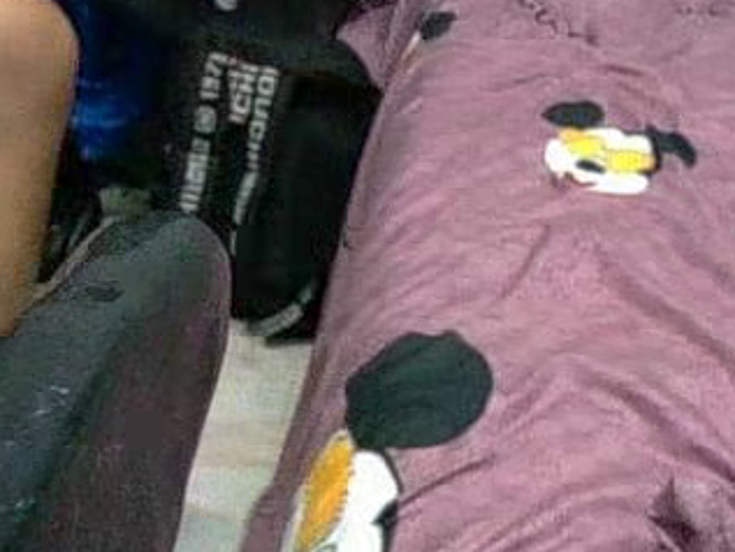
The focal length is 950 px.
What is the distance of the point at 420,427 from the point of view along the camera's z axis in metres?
0.533

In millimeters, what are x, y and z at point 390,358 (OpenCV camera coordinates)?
(15, 50, 586)

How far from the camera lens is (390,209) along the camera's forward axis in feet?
2.344

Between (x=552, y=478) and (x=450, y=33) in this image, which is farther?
(x=450, y=33)

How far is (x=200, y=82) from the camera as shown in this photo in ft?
3.586

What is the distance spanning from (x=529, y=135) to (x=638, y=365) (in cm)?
28.2

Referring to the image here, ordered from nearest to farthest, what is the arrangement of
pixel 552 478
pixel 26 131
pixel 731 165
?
1. pixel 552 478
2. pixel 731 165
3. pixel 26 131

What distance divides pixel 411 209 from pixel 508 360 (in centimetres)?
18.2

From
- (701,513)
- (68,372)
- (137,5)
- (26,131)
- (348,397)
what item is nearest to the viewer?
(68,372)

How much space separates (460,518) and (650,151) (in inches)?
15.56

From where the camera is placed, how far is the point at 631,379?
1.743 feet

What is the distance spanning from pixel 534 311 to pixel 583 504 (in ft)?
0.493

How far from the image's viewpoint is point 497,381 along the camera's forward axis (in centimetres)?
54.4

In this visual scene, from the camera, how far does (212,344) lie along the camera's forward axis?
103 mm

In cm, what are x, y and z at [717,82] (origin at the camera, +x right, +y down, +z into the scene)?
(32.1, -17.8, 82.5)

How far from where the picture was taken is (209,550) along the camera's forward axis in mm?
957

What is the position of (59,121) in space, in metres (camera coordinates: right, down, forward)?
(-0.277, -0.141, 0.873)

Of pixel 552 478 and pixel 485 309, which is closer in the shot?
pixel 552 478

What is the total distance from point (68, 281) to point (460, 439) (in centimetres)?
44.8

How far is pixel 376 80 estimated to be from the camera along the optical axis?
1.119 meters

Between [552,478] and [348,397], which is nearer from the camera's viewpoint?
[552,478]

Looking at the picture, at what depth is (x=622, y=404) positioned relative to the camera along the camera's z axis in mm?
518

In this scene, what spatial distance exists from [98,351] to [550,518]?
0.425m
